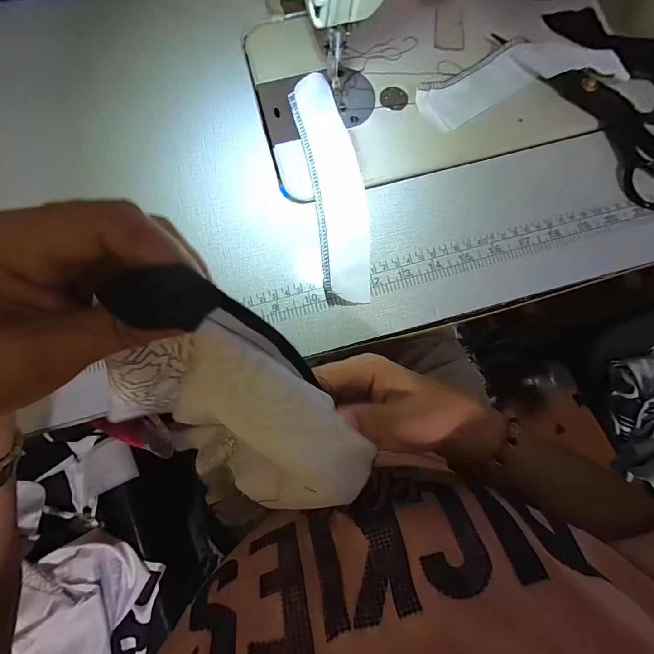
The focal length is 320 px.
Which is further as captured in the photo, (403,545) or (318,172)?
(318,172)

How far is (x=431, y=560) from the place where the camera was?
191mm

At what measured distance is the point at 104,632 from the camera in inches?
16.55

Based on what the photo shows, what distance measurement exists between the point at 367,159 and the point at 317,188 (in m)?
0.05

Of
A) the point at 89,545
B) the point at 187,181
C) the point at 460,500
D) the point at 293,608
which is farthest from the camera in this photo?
the point at 89,545

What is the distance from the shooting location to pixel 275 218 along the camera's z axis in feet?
0.86

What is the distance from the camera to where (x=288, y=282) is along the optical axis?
0.832 feet

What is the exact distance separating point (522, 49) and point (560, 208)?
0.14 m

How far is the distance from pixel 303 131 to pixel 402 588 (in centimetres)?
33.4

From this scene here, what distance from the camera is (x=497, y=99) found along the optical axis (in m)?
0.28

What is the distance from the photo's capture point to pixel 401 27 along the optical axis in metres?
0.29

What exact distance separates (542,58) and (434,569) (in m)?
0.40

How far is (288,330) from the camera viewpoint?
9.72 inches

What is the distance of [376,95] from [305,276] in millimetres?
174

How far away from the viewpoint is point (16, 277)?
100 mm

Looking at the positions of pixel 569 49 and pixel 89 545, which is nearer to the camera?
pixel 569 49

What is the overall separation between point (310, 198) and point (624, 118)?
0.886ft

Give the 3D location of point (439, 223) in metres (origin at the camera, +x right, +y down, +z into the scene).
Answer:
(0.092, -0.085, 0.263)

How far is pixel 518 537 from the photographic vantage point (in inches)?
7.43

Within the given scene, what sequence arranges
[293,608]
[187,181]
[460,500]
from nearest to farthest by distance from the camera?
1. [293,608]
2. [460,500]
3. [187,181]

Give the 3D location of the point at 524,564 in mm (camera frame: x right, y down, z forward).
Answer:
(109, 131, 177)

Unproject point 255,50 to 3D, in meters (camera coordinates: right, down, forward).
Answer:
(-0.063, -0.245, 0.284)

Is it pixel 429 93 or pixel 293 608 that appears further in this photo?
pixel 429 93
